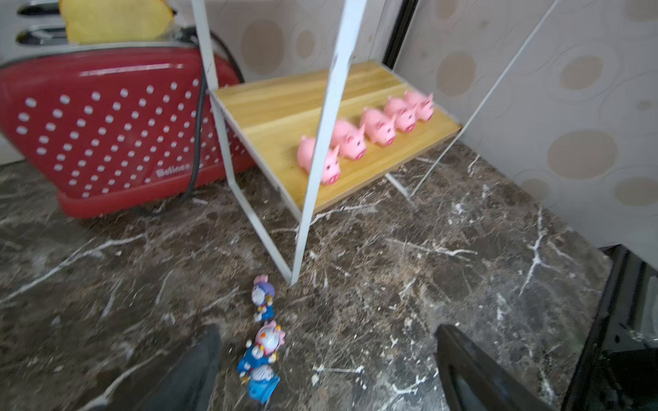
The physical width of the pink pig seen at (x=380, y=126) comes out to 4.2 centimetres.
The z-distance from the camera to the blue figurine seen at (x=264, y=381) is 23.9 centimetres.
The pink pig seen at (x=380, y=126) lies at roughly 26.0 centimetres from the camera.
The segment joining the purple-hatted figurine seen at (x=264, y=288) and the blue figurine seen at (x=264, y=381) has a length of 9.0 centimetres.
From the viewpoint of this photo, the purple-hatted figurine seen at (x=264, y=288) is 29.0 centimetres away.
